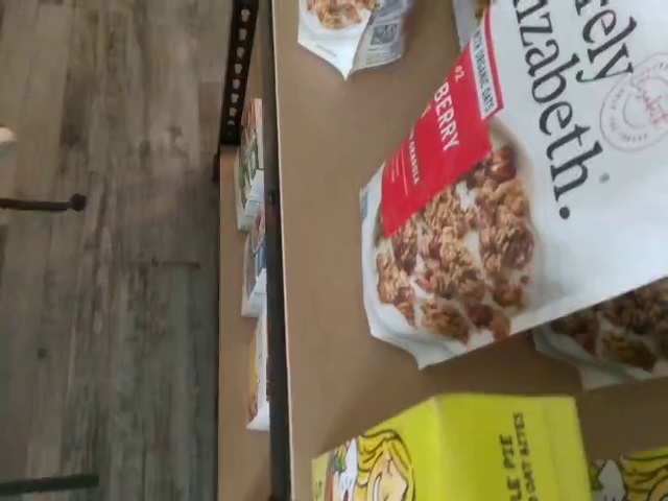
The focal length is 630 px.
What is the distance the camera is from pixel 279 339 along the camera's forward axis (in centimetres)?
36.7

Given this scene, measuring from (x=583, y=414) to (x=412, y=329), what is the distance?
0.401 feet

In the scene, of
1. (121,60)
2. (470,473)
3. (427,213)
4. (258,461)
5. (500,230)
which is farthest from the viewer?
(121,60)

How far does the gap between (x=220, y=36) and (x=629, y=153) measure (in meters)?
1.29

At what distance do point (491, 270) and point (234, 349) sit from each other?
2.597ft

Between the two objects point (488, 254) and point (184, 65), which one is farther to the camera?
point (184, 65)

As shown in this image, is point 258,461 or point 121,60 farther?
point 121,60

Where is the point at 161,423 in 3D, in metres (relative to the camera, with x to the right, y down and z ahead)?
(-0.289, 0.256, 1.007)

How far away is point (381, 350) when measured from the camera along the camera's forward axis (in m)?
0.35

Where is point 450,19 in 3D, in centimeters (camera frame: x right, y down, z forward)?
(8.1, -18.2, 47.6)

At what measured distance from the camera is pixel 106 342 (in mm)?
1038

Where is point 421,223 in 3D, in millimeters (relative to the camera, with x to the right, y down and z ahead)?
(38, -18, 304)

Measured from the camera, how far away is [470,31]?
0.45 metres

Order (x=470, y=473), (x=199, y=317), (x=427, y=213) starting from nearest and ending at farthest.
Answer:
(x=470, y=473) < (x=427, y=213) < (x=199, y=317)

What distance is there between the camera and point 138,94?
1258 millimetres

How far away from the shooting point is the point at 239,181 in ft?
3.49

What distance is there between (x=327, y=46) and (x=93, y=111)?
3.073 ft

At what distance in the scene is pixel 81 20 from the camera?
4.279ft

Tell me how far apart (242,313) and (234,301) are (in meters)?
0.03

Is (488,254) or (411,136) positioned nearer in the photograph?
(488,254)

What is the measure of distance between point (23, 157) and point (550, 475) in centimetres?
117.7

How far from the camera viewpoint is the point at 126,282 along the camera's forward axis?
3.573 feet

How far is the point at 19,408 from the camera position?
96.7 cm
